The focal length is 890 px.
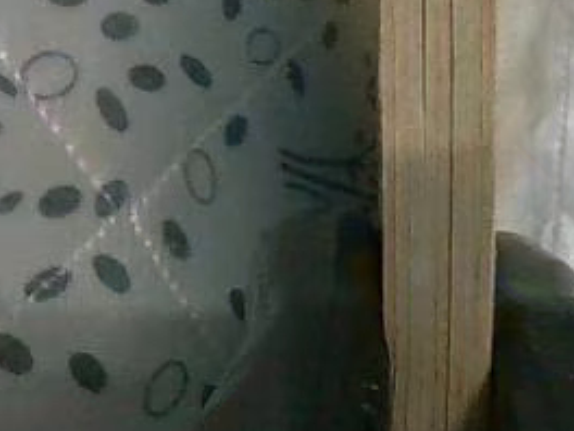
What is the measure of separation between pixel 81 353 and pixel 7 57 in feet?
0.150

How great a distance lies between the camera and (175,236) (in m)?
0.152

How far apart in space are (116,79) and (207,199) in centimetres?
2.6

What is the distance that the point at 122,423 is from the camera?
0.460 feet

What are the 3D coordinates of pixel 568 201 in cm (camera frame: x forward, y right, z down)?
(20.9, 6.8, -0.3)

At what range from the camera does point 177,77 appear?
156 millimetres

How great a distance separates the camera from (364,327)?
0.068 meters

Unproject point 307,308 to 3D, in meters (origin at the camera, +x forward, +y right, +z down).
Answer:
(0.070, 0.002, 0.007)

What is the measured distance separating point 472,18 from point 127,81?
3.43 inches

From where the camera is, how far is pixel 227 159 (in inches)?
6.37

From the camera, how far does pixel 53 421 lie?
0.435 ft

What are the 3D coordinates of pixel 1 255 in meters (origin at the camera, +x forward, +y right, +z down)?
(0.130, -0.041, 0.006)

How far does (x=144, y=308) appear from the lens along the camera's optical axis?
0.145 meters

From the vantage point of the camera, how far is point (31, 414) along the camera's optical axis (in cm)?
13.0

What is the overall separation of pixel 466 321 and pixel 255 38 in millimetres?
112

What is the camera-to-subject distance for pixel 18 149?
0.441 feet

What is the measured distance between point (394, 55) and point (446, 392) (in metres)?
0.028

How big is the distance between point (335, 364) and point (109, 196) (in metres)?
0.087
